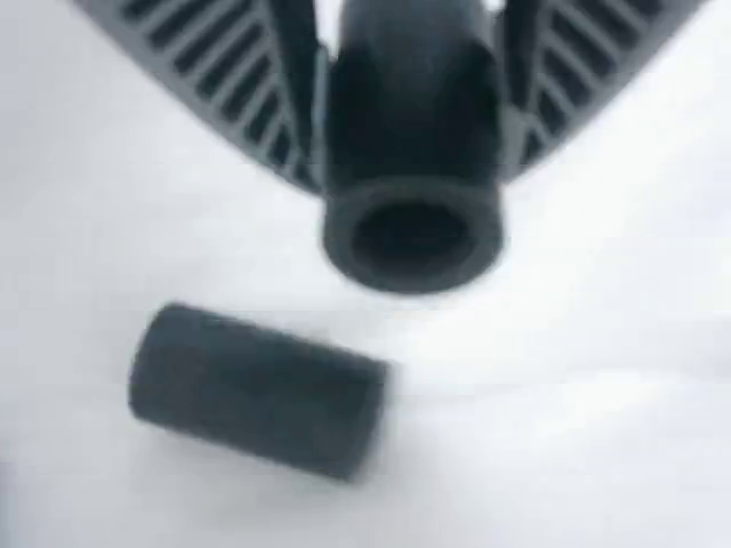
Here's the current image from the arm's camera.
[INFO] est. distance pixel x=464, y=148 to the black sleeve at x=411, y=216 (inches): 0.9
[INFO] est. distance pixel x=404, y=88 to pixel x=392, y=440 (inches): 5.3
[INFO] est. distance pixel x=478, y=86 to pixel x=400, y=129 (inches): 0.8
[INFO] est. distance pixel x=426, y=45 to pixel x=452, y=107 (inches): 0.6
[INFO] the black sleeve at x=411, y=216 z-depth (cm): 11.8
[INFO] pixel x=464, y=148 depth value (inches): 4.0
